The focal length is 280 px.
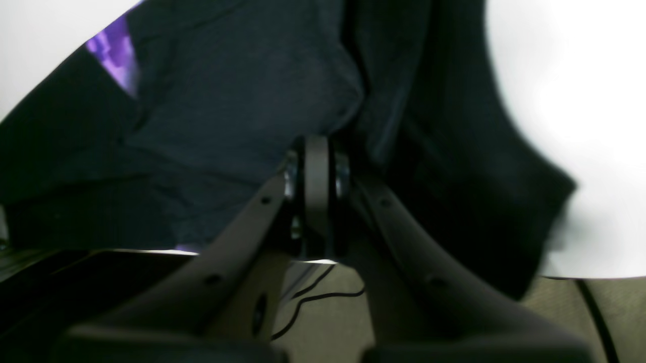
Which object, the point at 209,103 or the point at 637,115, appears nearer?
the point at 637,115

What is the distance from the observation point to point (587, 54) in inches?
4.30

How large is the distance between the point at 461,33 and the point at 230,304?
0.132 meters

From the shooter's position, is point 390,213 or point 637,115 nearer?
point 390,213

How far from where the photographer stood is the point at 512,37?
0.118m

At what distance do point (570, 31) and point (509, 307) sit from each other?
12.1 cm

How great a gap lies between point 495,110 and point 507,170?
2.7 cm

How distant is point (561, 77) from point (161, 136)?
22.1cm

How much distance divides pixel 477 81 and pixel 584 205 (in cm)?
7.4

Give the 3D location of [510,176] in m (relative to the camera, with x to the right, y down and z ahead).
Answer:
(0.083, -0.002, 0.122)

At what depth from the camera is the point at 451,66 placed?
0.394 ft

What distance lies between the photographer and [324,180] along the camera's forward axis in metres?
0.095

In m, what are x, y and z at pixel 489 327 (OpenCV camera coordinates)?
(0.029, 0.025, 0.048)

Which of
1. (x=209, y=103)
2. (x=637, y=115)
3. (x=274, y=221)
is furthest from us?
(x=209, y=103)

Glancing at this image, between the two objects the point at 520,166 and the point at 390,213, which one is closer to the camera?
the point at 390,213

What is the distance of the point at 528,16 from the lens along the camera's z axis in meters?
0.114

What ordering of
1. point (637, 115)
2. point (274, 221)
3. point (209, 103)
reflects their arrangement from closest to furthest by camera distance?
point (274, 221), point (637, 115), point (209, 103)

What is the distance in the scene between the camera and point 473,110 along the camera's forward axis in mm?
121

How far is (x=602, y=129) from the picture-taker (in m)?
0.113

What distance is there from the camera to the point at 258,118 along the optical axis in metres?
0.161

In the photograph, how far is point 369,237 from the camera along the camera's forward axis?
78mm

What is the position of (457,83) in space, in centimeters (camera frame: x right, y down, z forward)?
(5.9, -4.3, 12.1)

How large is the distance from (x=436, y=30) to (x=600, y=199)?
0.103m
